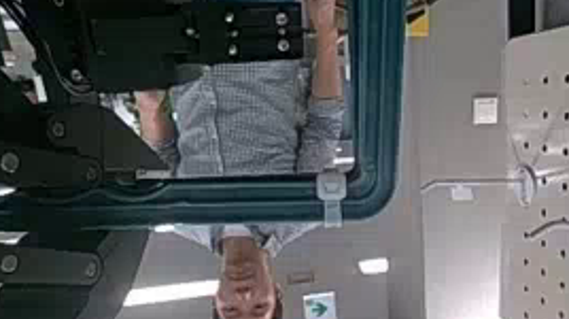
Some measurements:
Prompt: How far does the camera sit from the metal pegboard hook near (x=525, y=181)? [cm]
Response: 43.4

